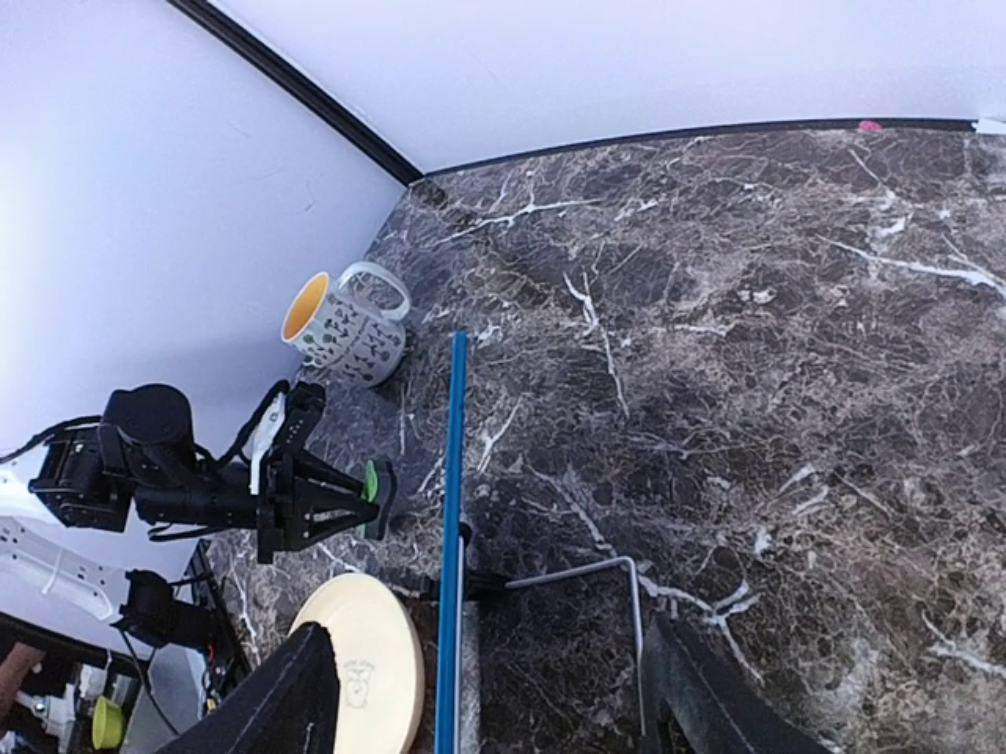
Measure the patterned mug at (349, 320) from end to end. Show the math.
True size: about 11.8 cm
Opposite edges: (333, 366), (371, 263)
Apparent size = sqrt((371 - 333)^2 + (366 - 263)^2) = 110 px
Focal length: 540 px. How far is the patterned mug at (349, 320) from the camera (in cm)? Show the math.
Depth = focal length * true size / apparent size = 540 * 11.8 / 110 = 57.9 cm
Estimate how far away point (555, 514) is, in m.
0.366
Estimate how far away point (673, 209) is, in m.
0.425
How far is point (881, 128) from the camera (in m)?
0.312
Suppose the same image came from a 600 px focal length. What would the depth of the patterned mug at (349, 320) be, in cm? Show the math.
Depth = focal length * true size / apparent size = 600 * 11.8 / 110 = 64.4 cm
